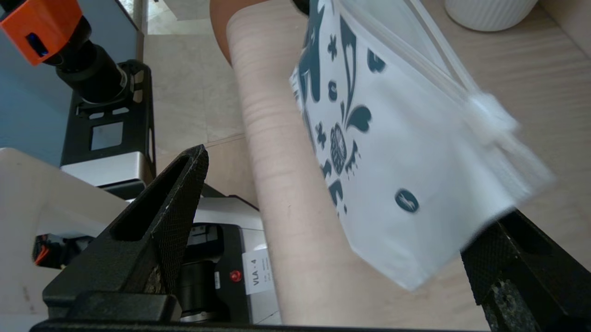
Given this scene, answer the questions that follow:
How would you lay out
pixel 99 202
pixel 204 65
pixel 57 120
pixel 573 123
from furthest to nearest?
1. pixel 204 65
2. pixel 57 120
3. pixel 99 202
4. pixel 573 123

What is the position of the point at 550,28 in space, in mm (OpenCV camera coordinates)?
(273, -150, 318)

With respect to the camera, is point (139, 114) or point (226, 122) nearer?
point (139, 114)

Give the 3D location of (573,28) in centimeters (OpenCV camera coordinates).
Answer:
(27.9, -14.0, 29.9)

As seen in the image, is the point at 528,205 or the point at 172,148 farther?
the point at 172,148

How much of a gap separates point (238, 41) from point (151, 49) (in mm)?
1633

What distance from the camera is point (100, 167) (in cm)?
50.3

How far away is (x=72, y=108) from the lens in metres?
0.581

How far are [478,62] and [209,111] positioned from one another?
1.252 m

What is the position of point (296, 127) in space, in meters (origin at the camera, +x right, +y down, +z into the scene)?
(0.000, -0.041, 0.307)

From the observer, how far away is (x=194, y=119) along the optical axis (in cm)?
139.5

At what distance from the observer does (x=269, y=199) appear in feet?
0.911

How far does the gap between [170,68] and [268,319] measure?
1402 mm

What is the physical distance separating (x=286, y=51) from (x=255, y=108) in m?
0.082

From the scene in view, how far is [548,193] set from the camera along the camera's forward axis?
23.9 centimetres

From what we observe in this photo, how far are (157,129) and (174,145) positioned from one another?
151 mm

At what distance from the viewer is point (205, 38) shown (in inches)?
66.38

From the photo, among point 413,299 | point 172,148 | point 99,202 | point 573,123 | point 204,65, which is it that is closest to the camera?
point 413,299

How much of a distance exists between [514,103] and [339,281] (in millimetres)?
240

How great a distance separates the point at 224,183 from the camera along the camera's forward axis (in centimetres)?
119.0

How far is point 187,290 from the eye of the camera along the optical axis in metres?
0.813

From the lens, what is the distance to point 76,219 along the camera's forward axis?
0.344 m

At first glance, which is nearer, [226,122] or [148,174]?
[148,174]
